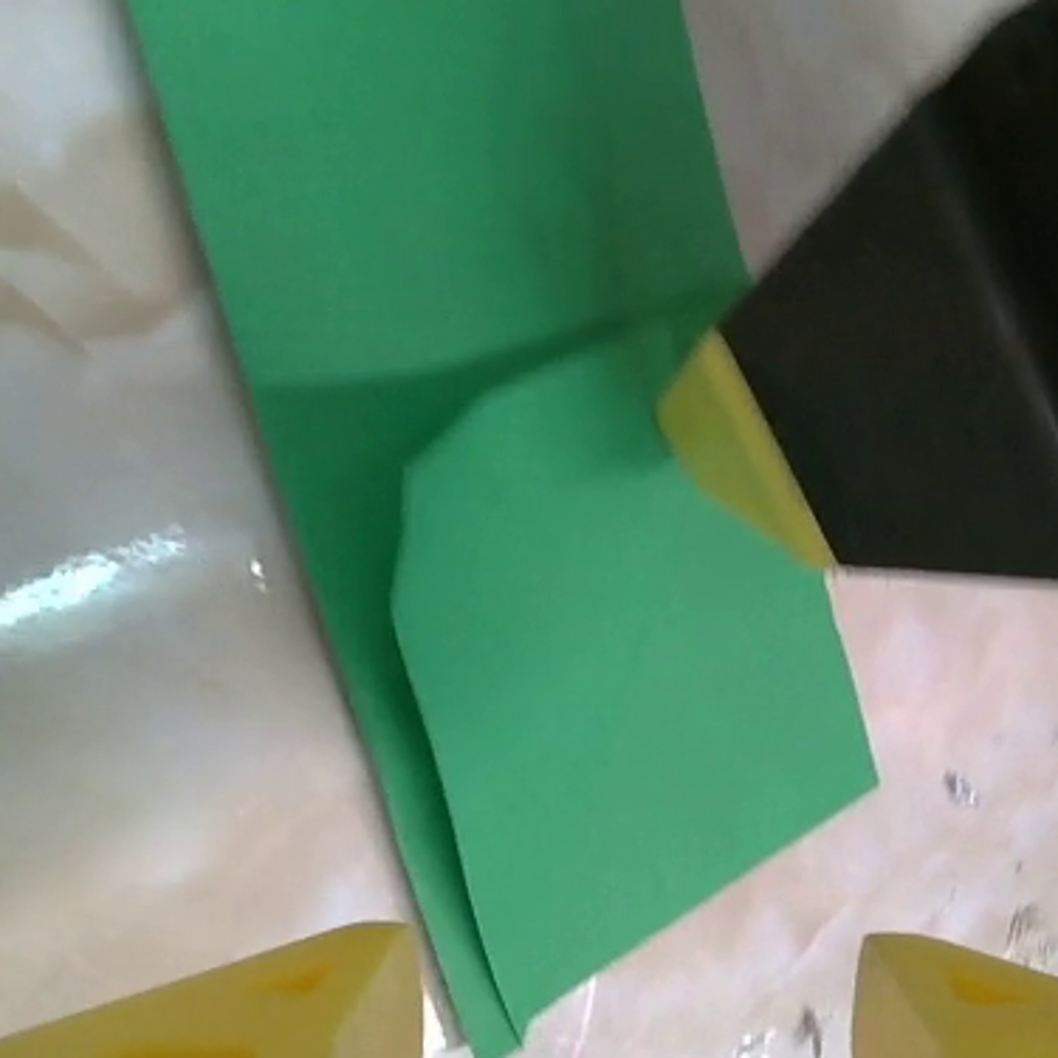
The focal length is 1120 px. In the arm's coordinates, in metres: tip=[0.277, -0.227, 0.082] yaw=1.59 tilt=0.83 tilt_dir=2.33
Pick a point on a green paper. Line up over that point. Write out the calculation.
Green paper: at (627, 667)
Where the gripper would land: (317, 861)
Gap right in the picture ≈ 0.051 m
Gap up in the picture ≈ 0.026 m
Picture right, in the arm's axes = (cos(yaw), sin(yaw)) = (cos(1.59), sin(1.59)) = (-0.019, 1.000)
Picture up, in the arm's axes = (-sin(yaw), cos(yaw)) = (-1.000, -0.019)
Move = gap right × picture right + gap up × picture up = 0.051 × (-0.019, 1.000) + 0.026 × (-1.000, -0.019) = (-0.027, 0.051) m
Target = tip + move = (0.277, -0.227) + (-0.027, 0.051) = (0.250, -0.176) m
Distance to move = √((-0.027)² + 0.051²) = 0.058 m
Already lined up (within 0.02 m)? 0.058 ≥ 0.02, so no
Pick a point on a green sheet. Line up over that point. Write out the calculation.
Green sheet: at (433, 108)
Where the gripper would land: (317, 861)
Gap right in the picture ≈ 0.014 m
Gap up in the picture ≈ 0.107 m
Picture right, in the arm's axes = (cos(yaw), sin(yaw)) = (cos(1.59), sin(1.59)) = (-0.019, 1.000)
Picture up, in the arm's axes = (-sin(yaw), cos(yaw)) = (-1.000, -0.019)
Move = gap right × picture right + gap up × picture up = 0.014 × (-0.019, 1.000) + 0.107 × (-1.000, -0.019) = (-0.107, 0.012) m
Target = tip + move = (0.277, -0.227) + (-0.107, 0.012) = (0.170, -0.215) m
Distance to move = √((-0.107)² + 0.012²) = 0.108 m
Already lined up (within 0.02 m)? 0.108 ≥ 0.02, so no
